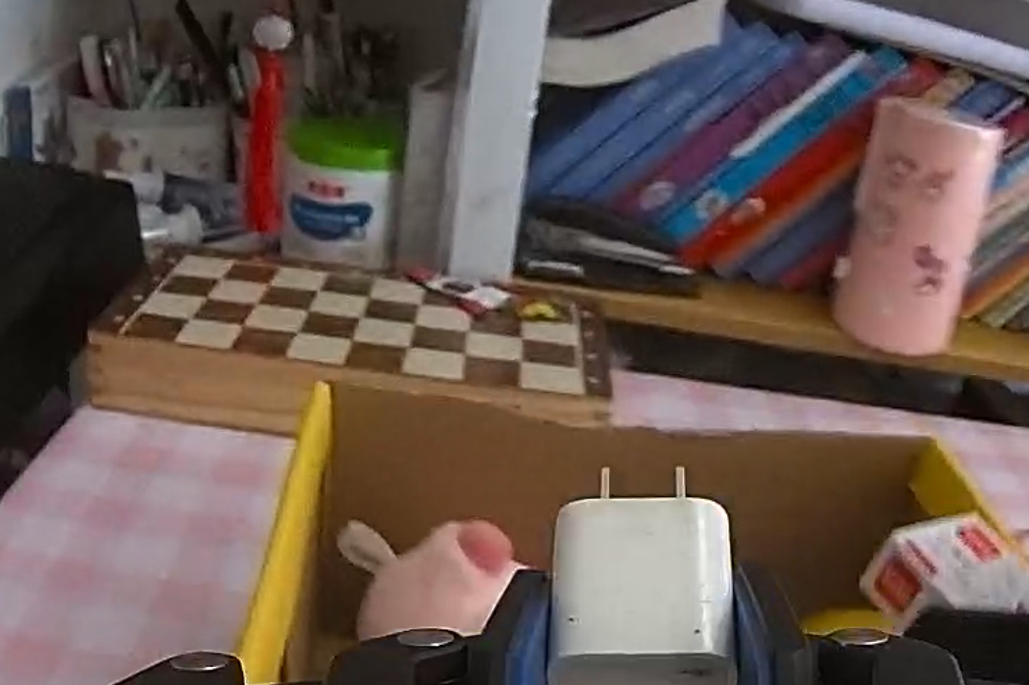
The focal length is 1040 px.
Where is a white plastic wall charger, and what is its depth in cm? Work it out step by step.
Pixel: (643, 606)
Endpoints: (552, 605), (733, 602)
Apparent span = √((733 − 552)² + (605 − 602)²) = 181 px
Physical span ≈ 2.2 cm
Depth = focal length × physical span ÷ apparent span = 1040 × 2.2 ÷ 181 = 12.6 cm
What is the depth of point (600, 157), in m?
0.709
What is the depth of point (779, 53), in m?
0.691
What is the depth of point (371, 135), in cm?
71.5
